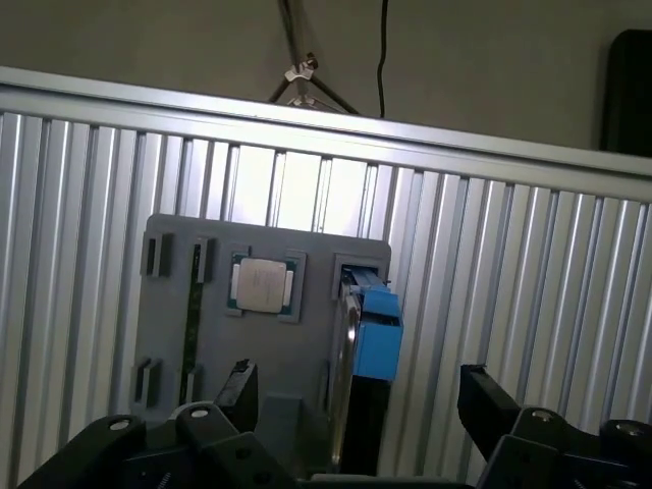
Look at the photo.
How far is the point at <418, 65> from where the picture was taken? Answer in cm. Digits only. 110.3
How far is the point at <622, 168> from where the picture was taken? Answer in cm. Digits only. 34.1
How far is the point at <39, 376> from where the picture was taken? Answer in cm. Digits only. 34.7
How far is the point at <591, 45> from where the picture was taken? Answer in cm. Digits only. 112.5
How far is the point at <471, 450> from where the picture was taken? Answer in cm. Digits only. 35.4
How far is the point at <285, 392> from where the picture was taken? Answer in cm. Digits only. 34.2
